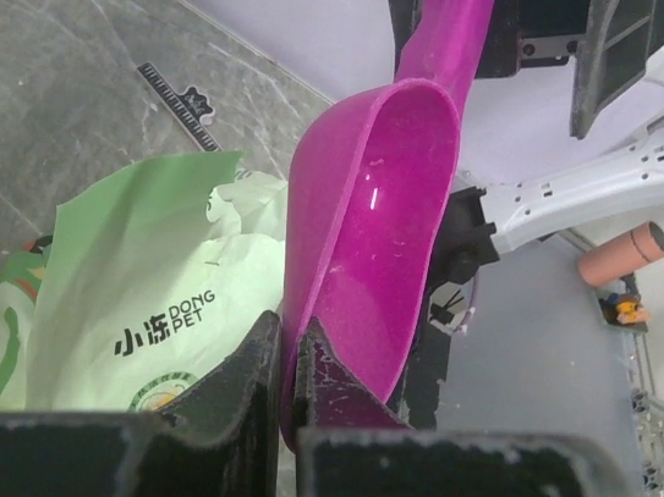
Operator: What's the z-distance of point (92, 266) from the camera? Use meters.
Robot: 0.208 m
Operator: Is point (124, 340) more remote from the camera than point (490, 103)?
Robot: No
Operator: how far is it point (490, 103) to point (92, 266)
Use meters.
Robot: 0.717 m
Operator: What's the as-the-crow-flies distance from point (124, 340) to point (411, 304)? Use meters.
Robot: 0.143 m
